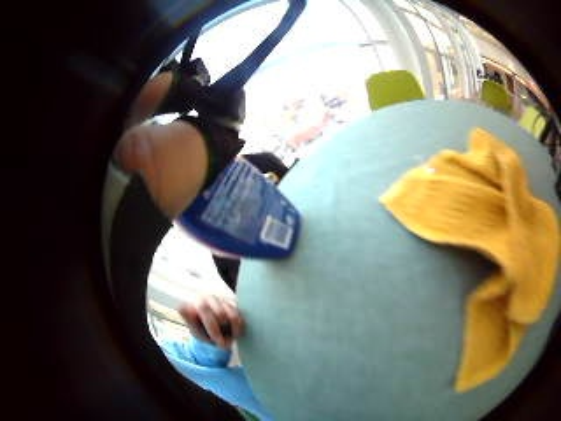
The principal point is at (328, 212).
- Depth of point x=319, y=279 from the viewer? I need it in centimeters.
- 15.1 centimeters
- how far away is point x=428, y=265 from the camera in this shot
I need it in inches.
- 3.8 inches
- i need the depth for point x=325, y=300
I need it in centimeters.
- 13.2 centimeters
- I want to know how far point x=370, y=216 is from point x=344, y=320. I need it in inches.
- 4.6 inches
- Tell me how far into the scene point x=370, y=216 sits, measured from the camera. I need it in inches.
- 6.5 inches
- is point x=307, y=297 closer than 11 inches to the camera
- yes
